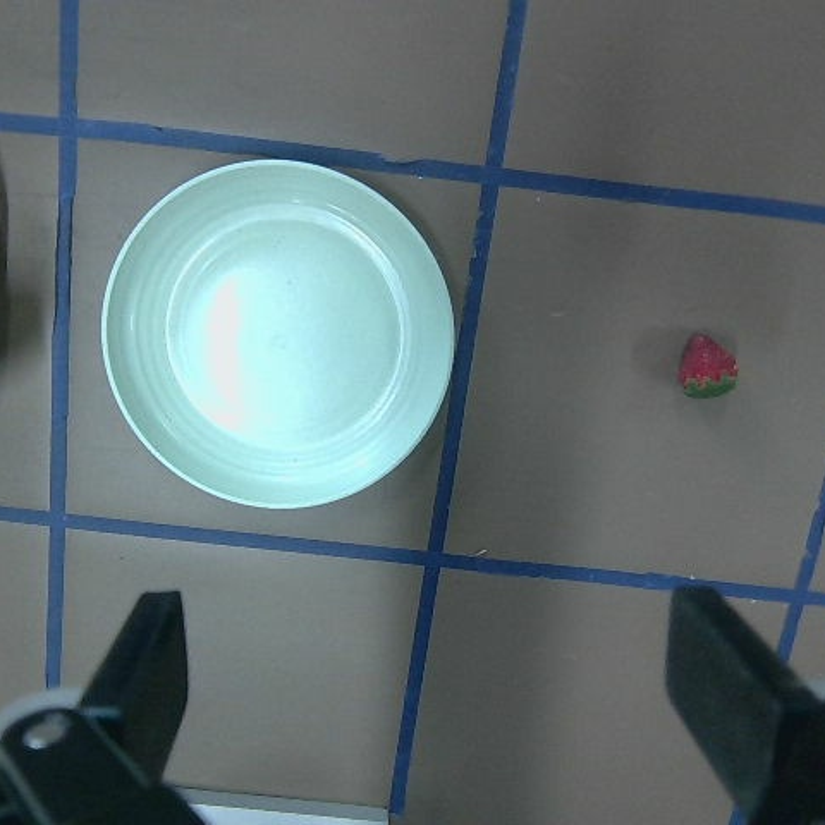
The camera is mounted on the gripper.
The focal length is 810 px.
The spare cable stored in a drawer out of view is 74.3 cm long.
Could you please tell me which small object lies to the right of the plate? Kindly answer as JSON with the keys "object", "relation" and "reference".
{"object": "small red and green strawberry-like object", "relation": "right of", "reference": "plate"}

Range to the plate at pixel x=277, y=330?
Approx. 46.4 centimetres

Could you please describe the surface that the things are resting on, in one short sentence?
It is a flat, brownish-grey surface marked with a grid of blue lines.

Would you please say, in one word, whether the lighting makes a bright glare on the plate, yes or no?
Yes

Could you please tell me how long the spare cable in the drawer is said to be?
74.3 cm long

